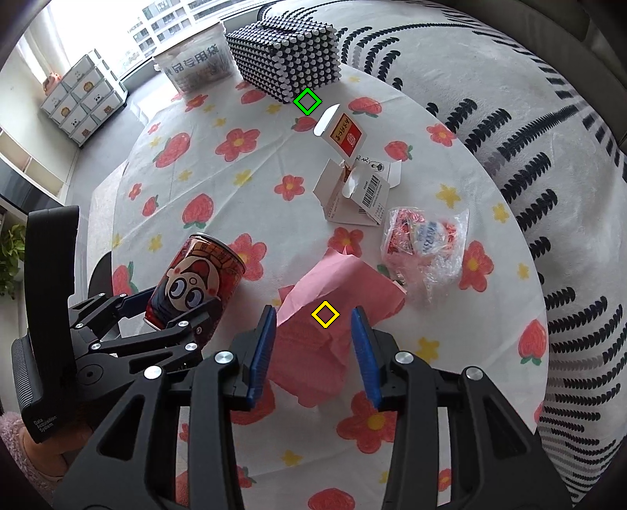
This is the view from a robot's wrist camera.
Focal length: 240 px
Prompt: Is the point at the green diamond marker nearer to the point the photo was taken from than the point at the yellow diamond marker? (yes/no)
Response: No

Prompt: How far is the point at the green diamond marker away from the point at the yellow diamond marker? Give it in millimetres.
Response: 321mm

